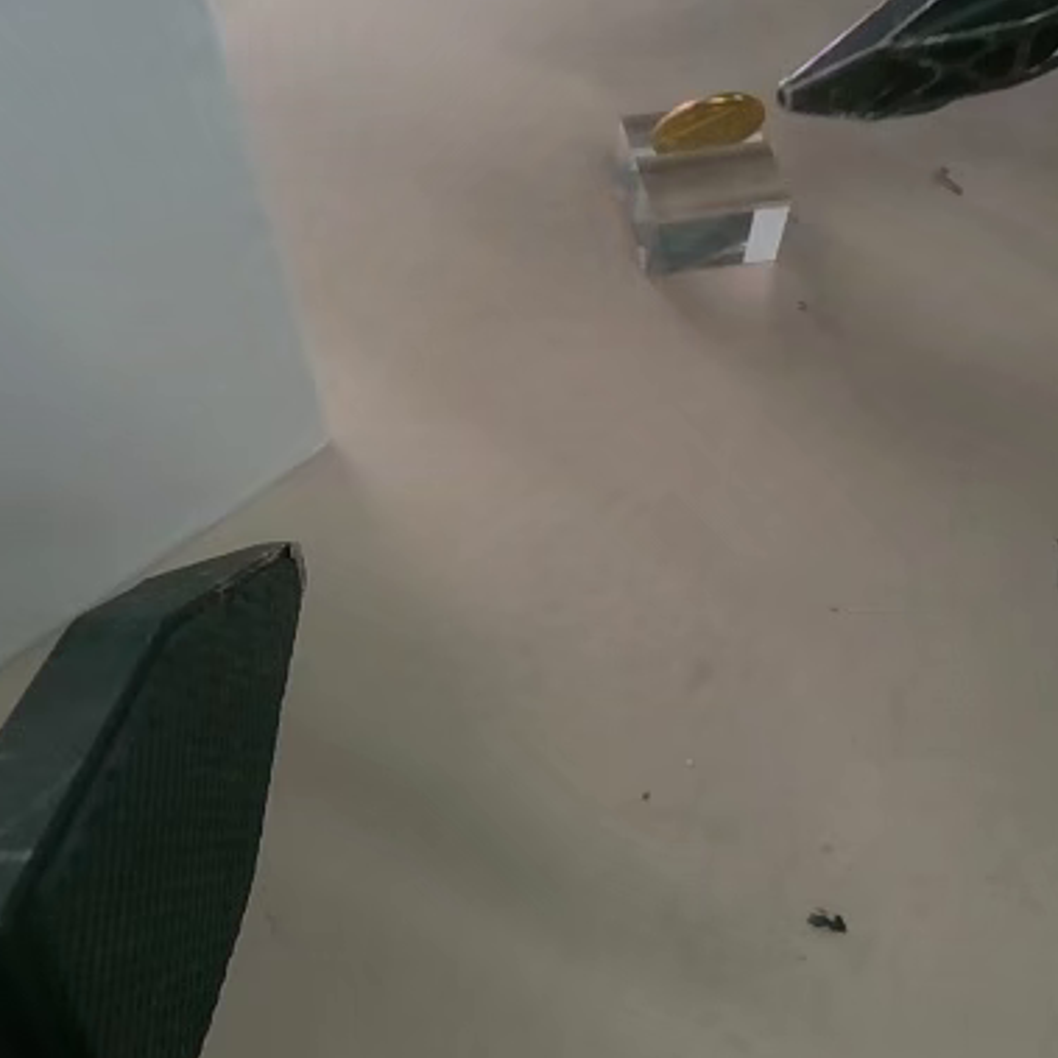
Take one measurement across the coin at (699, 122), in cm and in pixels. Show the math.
Real size ≈ 2.3 cm
Endpoints: (655, 130), (763, 112)
Size in the image = √((763 - 655)² + (130 - 112)²) = 109 px
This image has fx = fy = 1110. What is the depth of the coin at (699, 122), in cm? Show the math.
Distance from the camera = focal length · real size / size in the image = 1110 · 2.3 / 109 = 23.4 cm
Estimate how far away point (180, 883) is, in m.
0.071
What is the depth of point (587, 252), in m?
0.237
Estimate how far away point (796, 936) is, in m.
0.171
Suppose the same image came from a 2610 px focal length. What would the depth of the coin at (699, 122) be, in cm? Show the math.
Distance from the camera = focal length · real size / size in the image = 2610 · 2.3 / 109 = 55.1 cm
